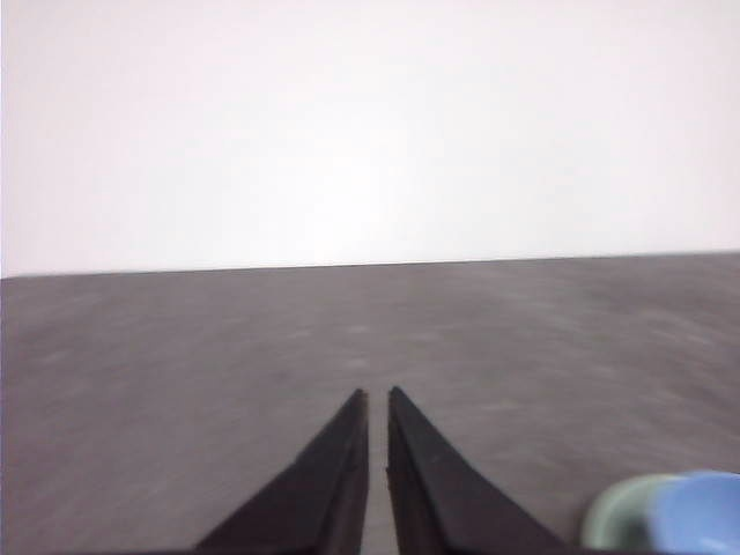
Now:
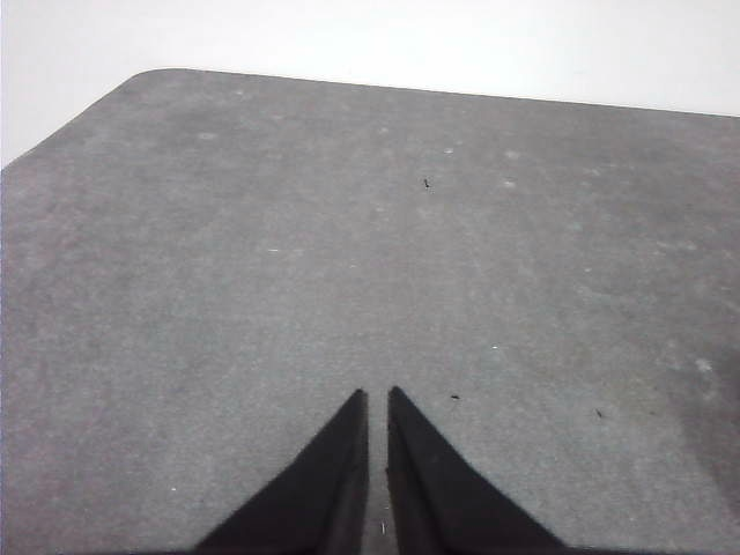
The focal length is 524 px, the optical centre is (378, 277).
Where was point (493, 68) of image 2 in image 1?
[335, 246]
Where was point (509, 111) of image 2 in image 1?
[354, 283]
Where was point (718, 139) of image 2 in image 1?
[525, 288]
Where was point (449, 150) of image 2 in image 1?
[301, 336]
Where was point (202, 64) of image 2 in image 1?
[49, 269]
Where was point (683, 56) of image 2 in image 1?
[487, 222]
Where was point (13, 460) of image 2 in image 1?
out of view
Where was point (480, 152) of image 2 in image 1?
[330, 332]
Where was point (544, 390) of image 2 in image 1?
out of view
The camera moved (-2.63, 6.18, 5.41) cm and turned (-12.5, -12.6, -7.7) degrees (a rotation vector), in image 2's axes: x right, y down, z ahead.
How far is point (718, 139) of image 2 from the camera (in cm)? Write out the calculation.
Same point in image 1: (525, 288)
Lens distortion: small
With the camera's turn undone = (525, 288) rotated by (12.5, 12.6, 7.7) degrees = (668, 198)
Disparity in y = 198 - 139 = 59 px
Pixels from centre = 198 - 277 = -79 px
Depth = (focal length * move down - pixels from centre * move ahead) / disparity = (524 * 6.18 - (-79) * 5.41) / 59 = (3238.32 - (-427.39)) / 59 = 3665.71 / 59 = 62.1 cm
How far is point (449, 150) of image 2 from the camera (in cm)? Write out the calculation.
Same point in image 1: (301, 336)
Lens distortion: small
With the camera's turn undone = (301, 336) rotated by (12.5, 12.6, 7.7) degrees = (418, 218)
Disparity in y = 218 - 150 = 68 px
Pixels from centre = 218 - 277 = -59 px
Depth = (focal length * move down - pixels from centre * move ahead) / disparity = (524 * 6.18 - (-59) * 5.41) / 68 = (3238.32 - (-319.19)) / 68 = 3557.51 / 68 = 52.3 cm
